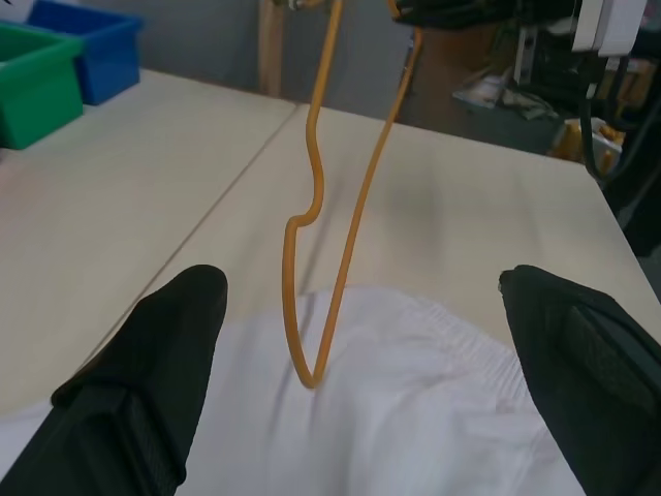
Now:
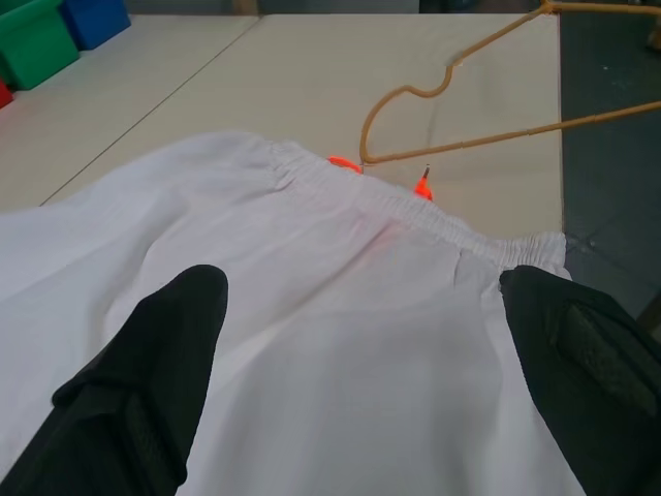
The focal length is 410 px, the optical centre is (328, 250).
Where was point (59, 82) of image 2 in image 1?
[63, 145]
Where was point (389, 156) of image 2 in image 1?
hidden
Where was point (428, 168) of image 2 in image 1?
hidden
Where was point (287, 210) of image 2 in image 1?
[478, 415]
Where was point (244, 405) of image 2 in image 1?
out of view
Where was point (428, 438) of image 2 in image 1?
out of view
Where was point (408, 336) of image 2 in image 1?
out of view
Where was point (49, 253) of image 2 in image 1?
hidden
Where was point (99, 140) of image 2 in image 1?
[148, 248]
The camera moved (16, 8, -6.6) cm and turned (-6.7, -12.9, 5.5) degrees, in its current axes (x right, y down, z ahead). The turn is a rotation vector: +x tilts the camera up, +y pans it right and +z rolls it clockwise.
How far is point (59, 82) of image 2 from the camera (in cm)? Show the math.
Match in image 1: (63, 145)
Lens distortion: small
Without the rotation = (63, 145) rotated by (6.7, 12.9, -5.5) degrees = (163, 127)
Parallax in x = 163 − 59 = 104 px
Pixels from centre = 163 − 328 = -165 px
Depth = (focal length × move right − pixels from centre × move ahead) ÷ parallax = (410 × 16 − (-165) × (-6.6)) ÷ 104 = (6560 − 1089) ÷ 104 = 5471 ÷ 104 = 52.6 cm
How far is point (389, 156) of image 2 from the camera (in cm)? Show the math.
Match in image 1: hidden, so can't triangulate
Depth ≈ 32.0 cm
